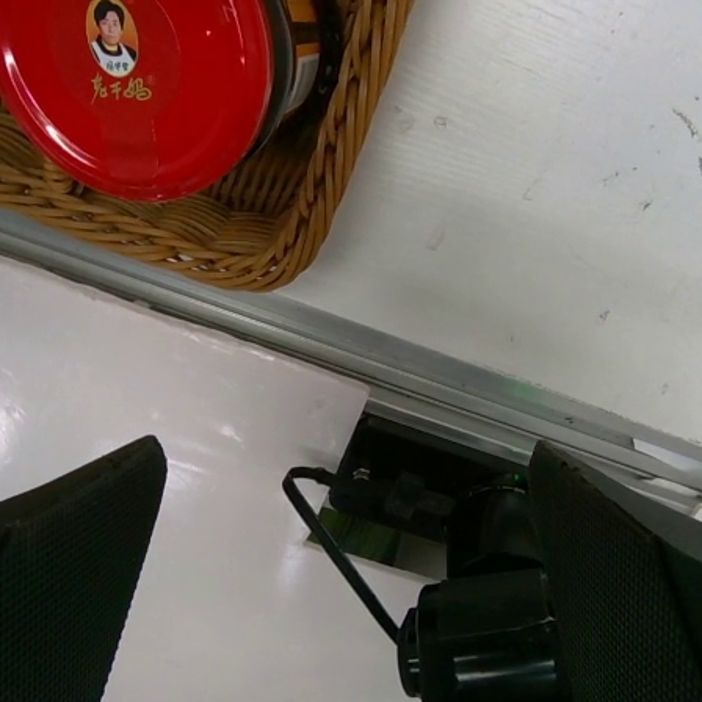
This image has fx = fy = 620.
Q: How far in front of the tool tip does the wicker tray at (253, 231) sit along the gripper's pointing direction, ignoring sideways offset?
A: 137 mm more.
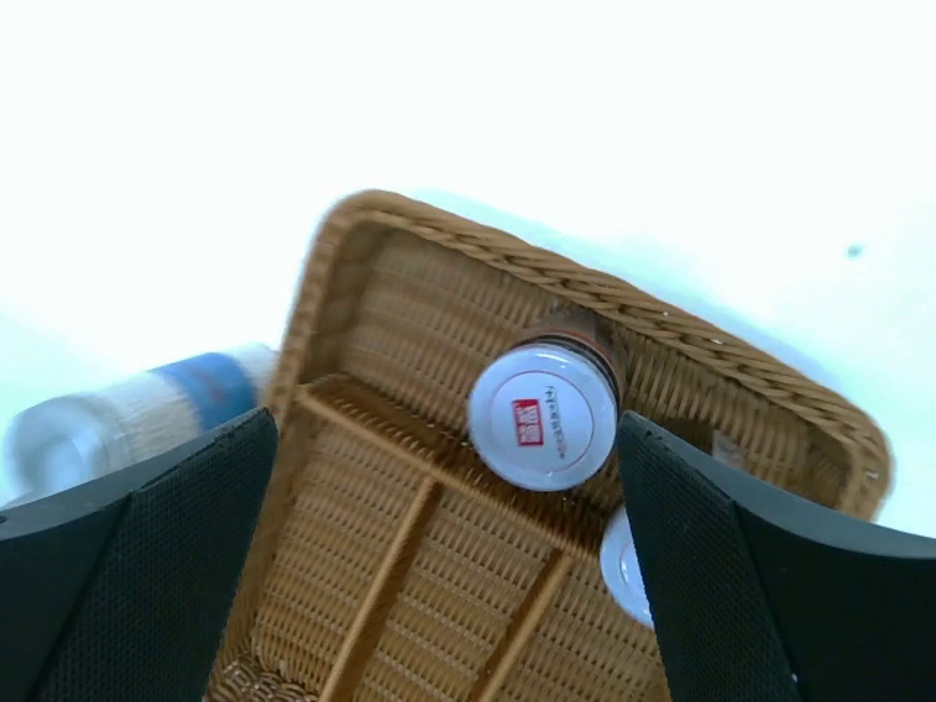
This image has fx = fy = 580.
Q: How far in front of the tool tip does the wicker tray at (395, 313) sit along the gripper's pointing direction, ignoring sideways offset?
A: 162 mm more.
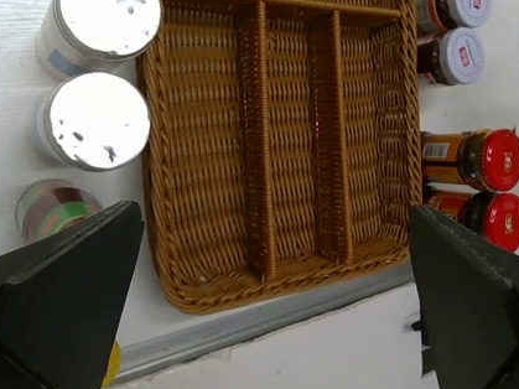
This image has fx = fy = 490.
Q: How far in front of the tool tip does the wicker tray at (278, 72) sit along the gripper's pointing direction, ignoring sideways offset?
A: 308 mm more.
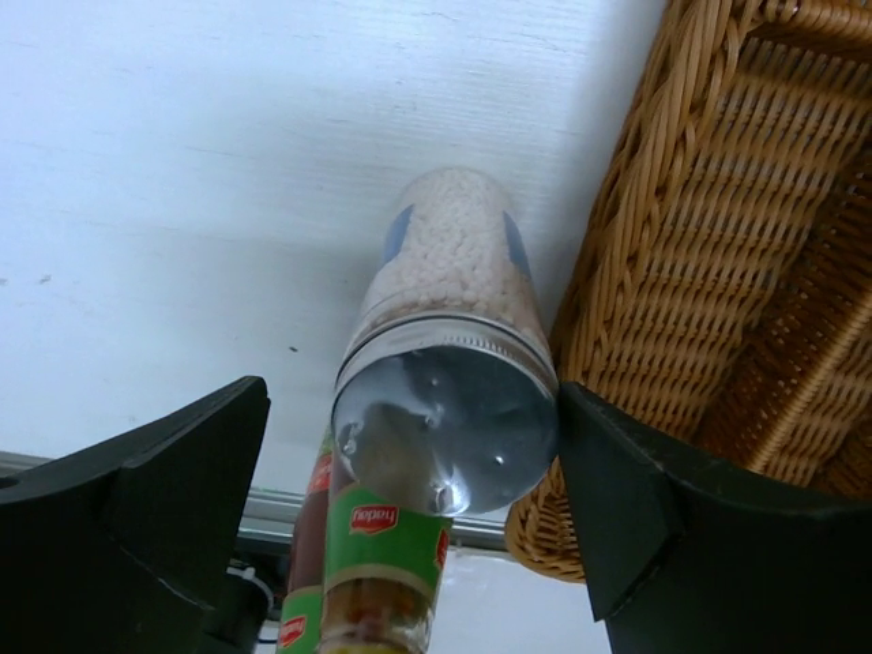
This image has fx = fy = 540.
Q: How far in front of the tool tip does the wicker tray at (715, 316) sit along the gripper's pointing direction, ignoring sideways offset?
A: 96 mm more.
